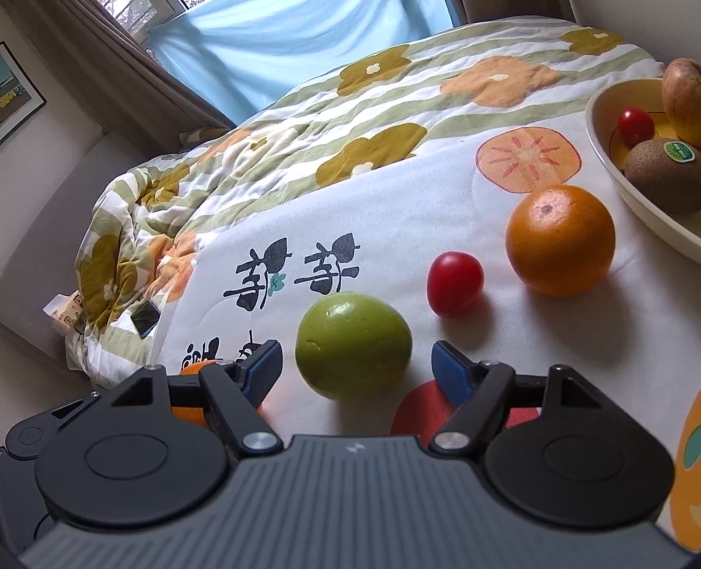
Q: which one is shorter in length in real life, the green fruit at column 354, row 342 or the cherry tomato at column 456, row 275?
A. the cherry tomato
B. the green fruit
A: A
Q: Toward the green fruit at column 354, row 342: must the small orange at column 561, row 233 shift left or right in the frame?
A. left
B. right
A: A
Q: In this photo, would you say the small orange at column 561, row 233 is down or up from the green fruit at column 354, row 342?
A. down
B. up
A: B
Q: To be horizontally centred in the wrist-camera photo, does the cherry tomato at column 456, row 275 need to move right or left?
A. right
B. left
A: B
